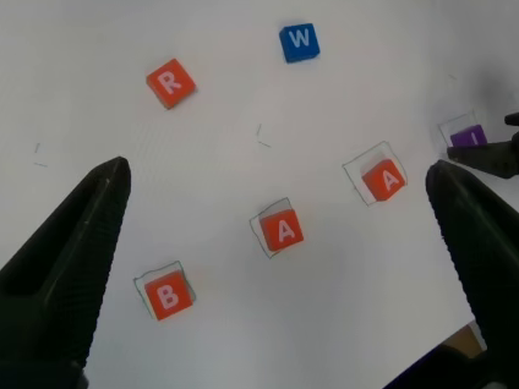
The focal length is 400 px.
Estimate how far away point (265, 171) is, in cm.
36.0
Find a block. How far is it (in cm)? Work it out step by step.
Pixel: (296, 36)
Edges: (295, 26), (303, 59)
Size in the image = √((303 - 295)² + (59 - 26)²) = 34 px
True size ≈ 3.1 cm
Distance = focal length × true size / size in the image = 400 × 3.1 / 34 = 36.5 cm
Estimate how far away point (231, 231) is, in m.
0.347
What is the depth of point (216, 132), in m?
0.350
